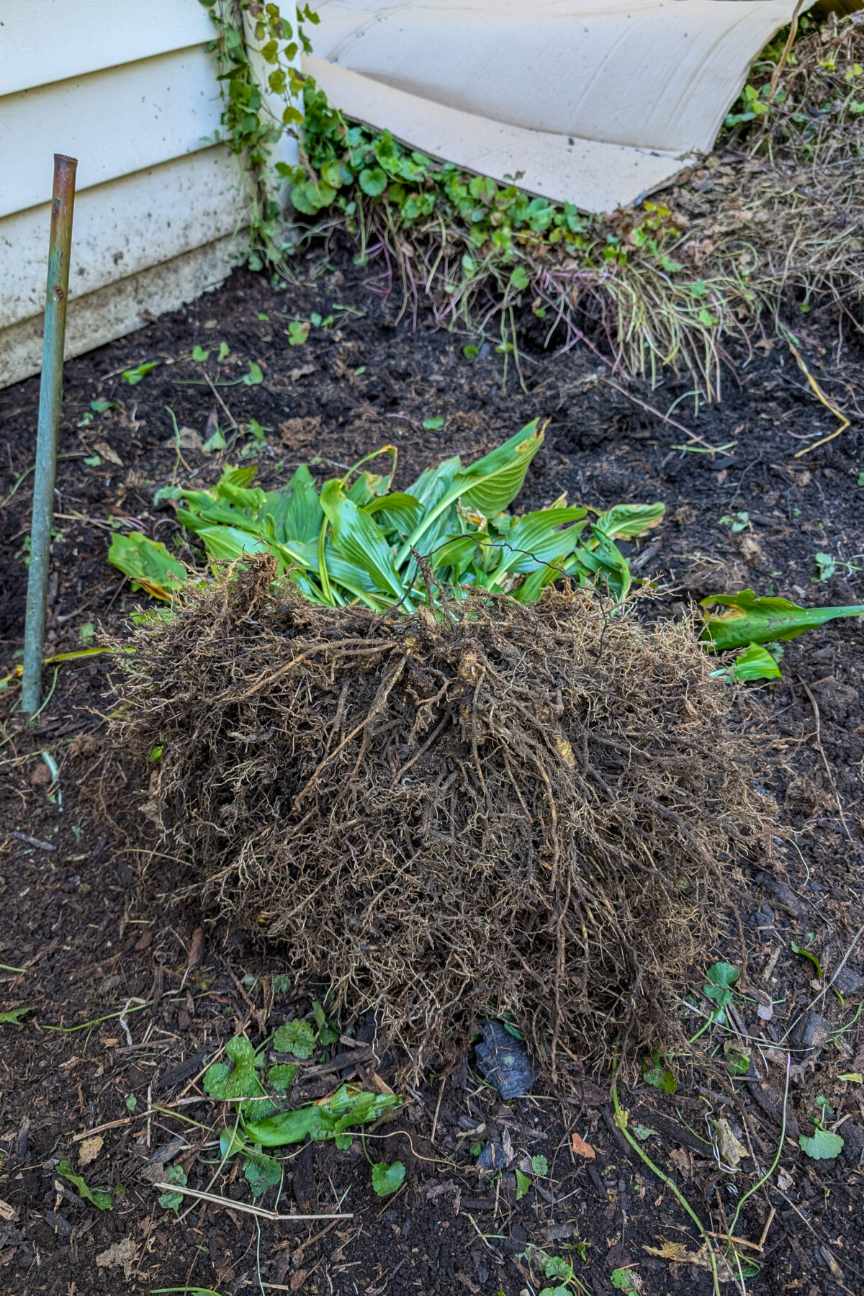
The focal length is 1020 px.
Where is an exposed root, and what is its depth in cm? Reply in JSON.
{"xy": [456, 803], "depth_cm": 71.5}
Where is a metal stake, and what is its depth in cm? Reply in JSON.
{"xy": [48, 429], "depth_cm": 87.1}
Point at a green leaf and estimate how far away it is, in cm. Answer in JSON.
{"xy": [322, 1117], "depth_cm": 70.7}
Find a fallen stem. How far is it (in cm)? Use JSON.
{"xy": [238, 1204], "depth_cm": 69.2}
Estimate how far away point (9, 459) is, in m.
1.167
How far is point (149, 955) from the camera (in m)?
0.817
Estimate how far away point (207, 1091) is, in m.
0.735
